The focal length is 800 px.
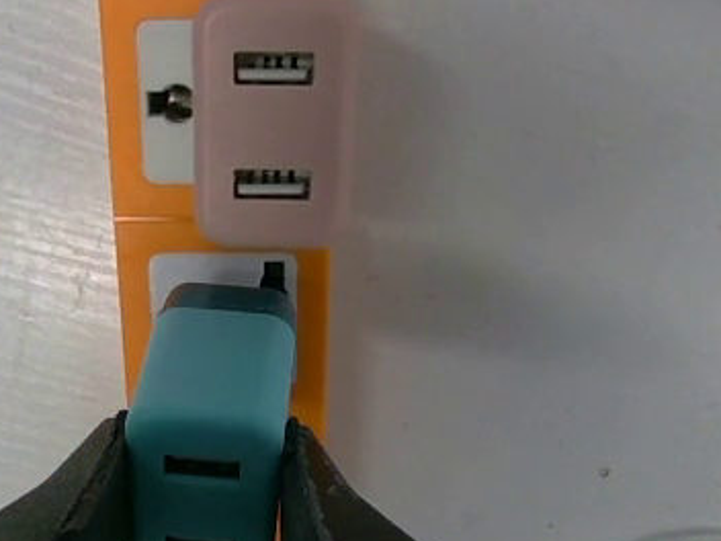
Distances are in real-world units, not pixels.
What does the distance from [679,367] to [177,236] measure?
145 millimetres

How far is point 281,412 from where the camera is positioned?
131mm

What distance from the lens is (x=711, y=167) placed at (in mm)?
218

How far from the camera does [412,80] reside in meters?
0.204

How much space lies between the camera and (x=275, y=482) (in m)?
0.128

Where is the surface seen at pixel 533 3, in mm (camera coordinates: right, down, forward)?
(40, -62, 202)

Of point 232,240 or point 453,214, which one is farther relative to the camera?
point 453,214

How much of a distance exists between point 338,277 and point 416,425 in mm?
50

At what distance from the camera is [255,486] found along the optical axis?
0.415ft

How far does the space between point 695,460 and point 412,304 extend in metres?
0.098

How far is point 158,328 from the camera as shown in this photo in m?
0.143

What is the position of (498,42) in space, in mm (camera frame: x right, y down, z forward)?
(32, -54, 203)

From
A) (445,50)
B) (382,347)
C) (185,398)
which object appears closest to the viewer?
(185,398)

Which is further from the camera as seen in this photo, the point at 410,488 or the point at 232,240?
the point at 410,488

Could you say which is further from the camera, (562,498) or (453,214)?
(562,498)

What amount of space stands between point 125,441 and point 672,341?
163 mm

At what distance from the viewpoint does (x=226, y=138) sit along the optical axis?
0.419 feet

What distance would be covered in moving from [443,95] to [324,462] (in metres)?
0.115

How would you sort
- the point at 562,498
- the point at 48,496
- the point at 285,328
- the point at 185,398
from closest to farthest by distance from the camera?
1. the point at 48,496
2. the point at 185,398
3. the point at 285,328
4. the point at 562,498

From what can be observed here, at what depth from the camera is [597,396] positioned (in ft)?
0.769

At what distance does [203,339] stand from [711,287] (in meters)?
0.149

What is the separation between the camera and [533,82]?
207 millimetres

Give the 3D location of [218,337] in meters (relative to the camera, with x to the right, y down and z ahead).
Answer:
(-0.025, 0.012, 0.141)
